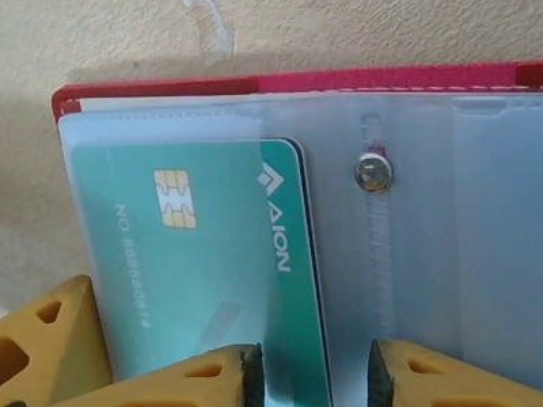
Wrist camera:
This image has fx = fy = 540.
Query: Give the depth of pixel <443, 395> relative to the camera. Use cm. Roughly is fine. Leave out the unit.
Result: 7
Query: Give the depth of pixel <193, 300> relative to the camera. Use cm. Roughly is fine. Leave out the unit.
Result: 11
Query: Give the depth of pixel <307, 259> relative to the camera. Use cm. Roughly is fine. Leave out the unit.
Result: 9
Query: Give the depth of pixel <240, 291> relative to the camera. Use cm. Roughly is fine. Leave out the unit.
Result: 10
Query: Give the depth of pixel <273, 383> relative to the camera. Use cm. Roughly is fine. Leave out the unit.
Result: 10
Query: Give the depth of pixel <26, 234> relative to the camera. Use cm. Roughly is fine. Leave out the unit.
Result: 16
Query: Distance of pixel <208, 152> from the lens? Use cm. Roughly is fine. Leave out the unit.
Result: 9
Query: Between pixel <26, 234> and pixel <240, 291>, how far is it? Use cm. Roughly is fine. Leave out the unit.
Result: 9
